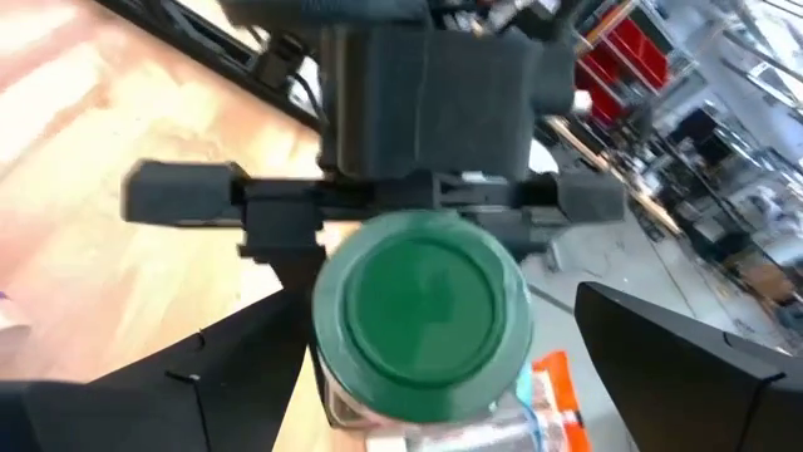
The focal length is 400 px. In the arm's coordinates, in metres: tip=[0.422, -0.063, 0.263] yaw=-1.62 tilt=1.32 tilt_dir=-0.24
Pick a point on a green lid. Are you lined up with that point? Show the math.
Green lid: pixel (420, 301)
Spot straight below the gripper: below the image
Offset right in the image ~ -0.018 m
Offset up in the image ~ -0.020 m (measured parallel to the ground, though from here the point appears above the landing spot)
Image right, in the arm's axes = (cos(yaw), sin(yaw)) = (cos(-1.62), sin(-1.62)) = (-0.049, -0.999)
Image up, in the arm's axes = (-sin(yaw), cos(yaw)) = (0.999, -0.049)
Move = offset right * image right + offset up * image up = -0.018 * (-0.049, -0.999) + (-0.020) * (0.999, -0.049) = (-0.019, 0.019) m
Goal = tip + move = (0.422, -0.063) + (-0.019, 0.019) = (0.403, -0.044) m
Distance to move = sqrt((-0.019)**2 + 0.019**2) = 0.027 m
Lined up (within 0.02 m)? 0.027 >= 0.02, so no
